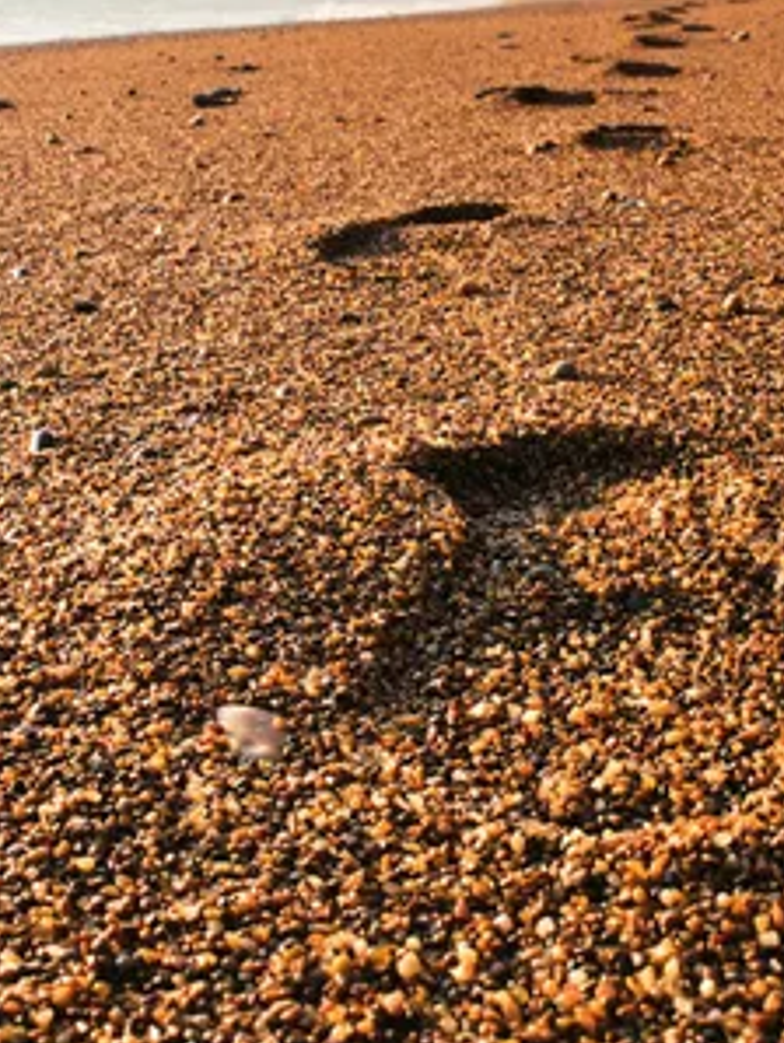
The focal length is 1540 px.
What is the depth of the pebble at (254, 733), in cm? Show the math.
Opposite edges: (219, 731), (283, 731)
Real size ≈ 2.8 cm
Apparent size = 283 − 219 = 64 px
Distance from the camera = focal length × real size ÷ apparent size = 1540 × 2.8 ÷ 64 = 67.4 cm
